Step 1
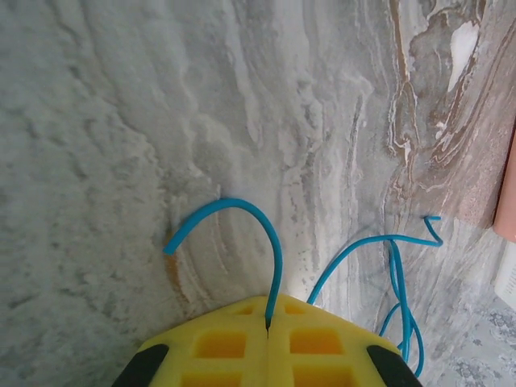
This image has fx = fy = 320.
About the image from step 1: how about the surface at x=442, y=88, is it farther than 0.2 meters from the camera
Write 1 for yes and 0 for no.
0

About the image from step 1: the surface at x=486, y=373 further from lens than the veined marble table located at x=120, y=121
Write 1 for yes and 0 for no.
1

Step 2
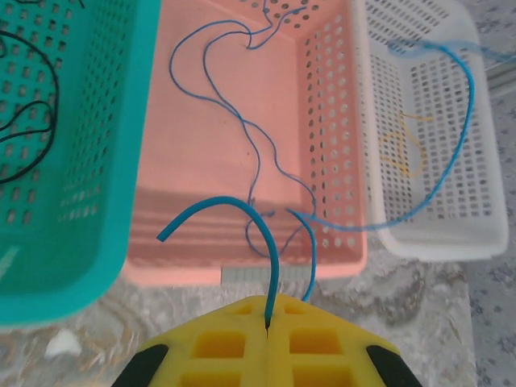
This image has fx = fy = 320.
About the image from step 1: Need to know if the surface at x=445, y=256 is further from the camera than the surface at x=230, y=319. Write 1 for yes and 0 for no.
1

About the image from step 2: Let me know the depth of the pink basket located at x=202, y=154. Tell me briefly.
Roughly 0.300 meters from the viewpoint.

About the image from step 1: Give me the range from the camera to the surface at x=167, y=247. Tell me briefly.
0.062 meters.

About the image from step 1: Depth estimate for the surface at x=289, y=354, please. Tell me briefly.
Looks like 0.061 meters.

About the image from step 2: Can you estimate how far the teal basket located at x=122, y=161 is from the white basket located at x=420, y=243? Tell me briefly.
That's roughly 0.265 meters.

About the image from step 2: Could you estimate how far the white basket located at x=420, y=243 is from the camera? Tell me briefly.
I'd estimate 0.296 meters.

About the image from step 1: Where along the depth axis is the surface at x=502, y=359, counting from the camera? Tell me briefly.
Approximately 0.550 meters.

